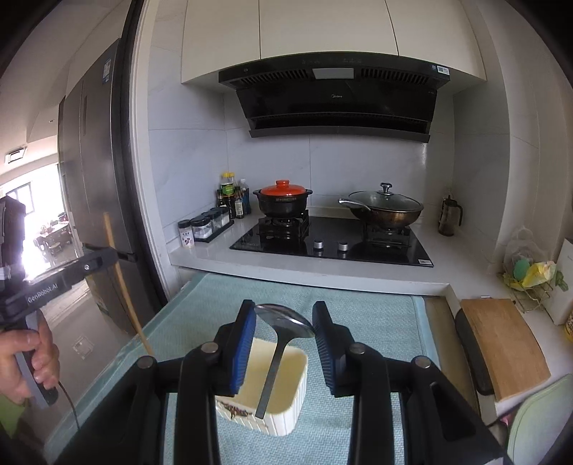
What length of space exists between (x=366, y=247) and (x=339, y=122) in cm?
57.7

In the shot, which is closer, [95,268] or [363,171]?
[95,268]

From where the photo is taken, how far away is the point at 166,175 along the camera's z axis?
75.6 centimetres

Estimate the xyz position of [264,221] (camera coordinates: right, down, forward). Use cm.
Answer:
(-8.2, -11.0, 93.6)

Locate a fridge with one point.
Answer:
[93, 161]

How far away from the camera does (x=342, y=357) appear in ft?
0.23

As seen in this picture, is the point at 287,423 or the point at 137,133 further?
the point at 137,133

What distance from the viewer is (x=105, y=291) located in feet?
3.84

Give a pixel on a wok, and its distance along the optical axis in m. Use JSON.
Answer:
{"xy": [387, 209], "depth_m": 0.680}

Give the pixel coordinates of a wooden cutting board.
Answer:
(501, 343)

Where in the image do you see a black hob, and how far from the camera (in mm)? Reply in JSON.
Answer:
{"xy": [332, 239], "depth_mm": 860}

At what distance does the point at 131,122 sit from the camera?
539 millimetres

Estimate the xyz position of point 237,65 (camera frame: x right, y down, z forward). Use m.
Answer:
(-0.175, -0.697, 0.615)

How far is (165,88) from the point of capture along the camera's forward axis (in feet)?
2.04

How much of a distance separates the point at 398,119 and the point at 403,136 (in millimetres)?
90

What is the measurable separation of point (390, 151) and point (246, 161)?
778mm

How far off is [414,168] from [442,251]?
47.0 cm

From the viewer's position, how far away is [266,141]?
3.576 feet

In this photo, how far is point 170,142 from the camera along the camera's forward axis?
2.417 ft

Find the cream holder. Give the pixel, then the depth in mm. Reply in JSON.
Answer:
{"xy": [286, 400], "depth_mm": 245}

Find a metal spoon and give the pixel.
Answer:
[282,336]

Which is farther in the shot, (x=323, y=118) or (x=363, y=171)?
(x=363, y=171)

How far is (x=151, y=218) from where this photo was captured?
0.71 meters
